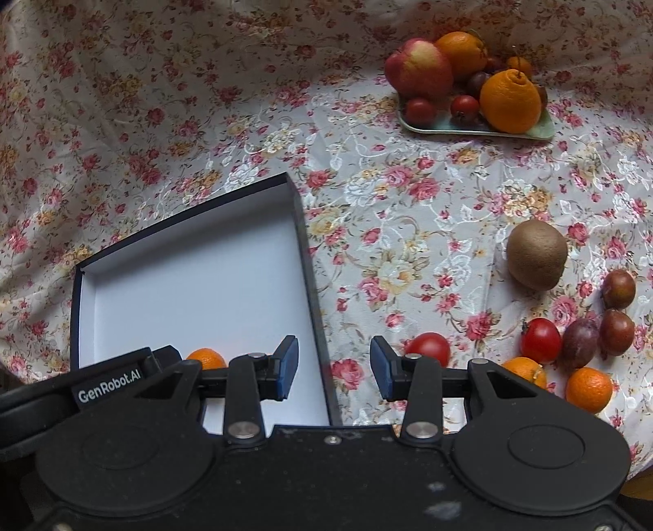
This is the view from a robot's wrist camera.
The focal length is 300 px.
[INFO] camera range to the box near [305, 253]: 23.6 centimeters
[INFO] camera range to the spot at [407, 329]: 22.9 centimeters
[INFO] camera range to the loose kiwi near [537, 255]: 18.6 centimeters
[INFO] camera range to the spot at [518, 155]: 25.9 centimeters
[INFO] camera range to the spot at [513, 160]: 25.8 centimeters
